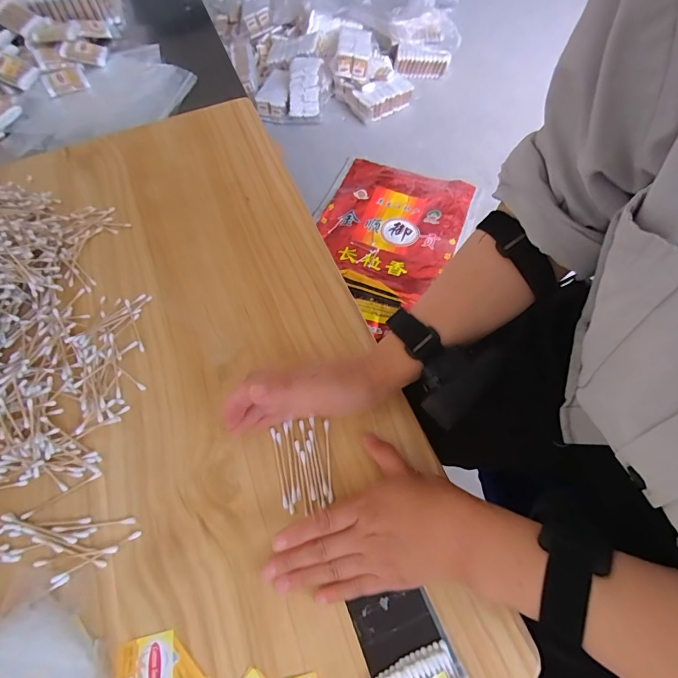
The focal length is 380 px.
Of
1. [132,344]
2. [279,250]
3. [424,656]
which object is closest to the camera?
[424,656]

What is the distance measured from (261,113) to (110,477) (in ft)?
4.668

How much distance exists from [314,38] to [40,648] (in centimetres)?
174.1

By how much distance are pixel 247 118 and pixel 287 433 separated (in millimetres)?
494

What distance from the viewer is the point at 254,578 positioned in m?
0.308

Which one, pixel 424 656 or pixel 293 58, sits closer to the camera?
pixel 424 656

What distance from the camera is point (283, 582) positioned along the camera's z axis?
30.0 cm

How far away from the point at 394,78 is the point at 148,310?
4.608ft

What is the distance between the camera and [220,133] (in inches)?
22.29

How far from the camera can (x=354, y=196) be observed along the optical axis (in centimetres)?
119.6

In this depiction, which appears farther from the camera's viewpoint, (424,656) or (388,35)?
(388,35)

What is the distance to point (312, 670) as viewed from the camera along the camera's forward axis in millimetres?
283

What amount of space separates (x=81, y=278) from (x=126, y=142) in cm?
25.1

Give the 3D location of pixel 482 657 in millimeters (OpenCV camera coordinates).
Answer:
(104, 230, 282)

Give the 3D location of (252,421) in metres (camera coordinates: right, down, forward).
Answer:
(-0.079, 0.074, 0.343)

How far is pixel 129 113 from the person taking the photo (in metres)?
0.731

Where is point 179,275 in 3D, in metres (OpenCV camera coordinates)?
(-0.195, -0.079, 0.453)

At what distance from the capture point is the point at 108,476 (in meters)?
0.349

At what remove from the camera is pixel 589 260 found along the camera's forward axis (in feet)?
0.887

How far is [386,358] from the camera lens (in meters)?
0.309

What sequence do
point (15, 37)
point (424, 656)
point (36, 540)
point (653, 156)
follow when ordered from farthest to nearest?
point (15, 37) → point (36, 540) → point (424, 656) → point (653, 156)

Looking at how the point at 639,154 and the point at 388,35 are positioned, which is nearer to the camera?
the point at 639,154

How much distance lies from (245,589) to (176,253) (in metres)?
0.373
